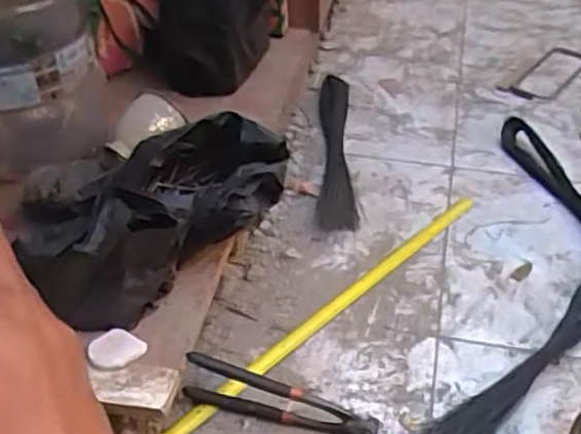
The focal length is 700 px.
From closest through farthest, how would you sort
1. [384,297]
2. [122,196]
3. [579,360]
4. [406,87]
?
[122,196]
[579,360]
[384,297]
[406,87]

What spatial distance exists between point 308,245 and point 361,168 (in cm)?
22.9

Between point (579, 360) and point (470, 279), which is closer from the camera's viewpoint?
point (579, 360)

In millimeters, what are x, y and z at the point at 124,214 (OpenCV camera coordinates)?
(-181, -3, 774)

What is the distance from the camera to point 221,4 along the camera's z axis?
1103 mm

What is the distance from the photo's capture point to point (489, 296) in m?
0.97

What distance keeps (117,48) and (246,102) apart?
0.24 meters

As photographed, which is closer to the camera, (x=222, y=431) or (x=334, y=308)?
(x=222, y=431)

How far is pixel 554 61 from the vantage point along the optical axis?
155.1 centimetres

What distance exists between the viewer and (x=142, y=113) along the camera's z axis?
1.02m

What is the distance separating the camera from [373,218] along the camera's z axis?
3.637 ft

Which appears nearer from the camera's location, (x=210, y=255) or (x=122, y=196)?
(x=122, y=196)

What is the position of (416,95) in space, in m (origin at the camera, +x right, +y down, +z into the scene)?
(0.257, -0.247, 1.426)

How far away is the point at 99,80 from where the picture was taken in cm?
108.3

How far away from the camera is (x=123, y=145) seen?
1024 mm

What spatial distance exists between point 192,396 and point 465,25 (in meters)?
1.22

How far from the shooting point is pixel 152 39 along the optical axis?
124.9cm

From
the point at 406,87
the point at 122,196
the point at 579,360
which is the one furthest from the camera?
the point at 406,87

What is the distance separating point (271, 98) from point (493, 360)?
62.7 centimetres

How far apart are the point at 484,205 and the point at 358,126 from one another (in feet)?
0.99

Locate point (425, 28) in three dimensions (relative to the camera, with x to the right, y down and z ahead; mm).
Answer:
(319, -445, 1654)

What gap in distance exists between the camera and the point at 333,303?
956mm

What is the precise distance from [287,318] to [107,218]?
0.29m
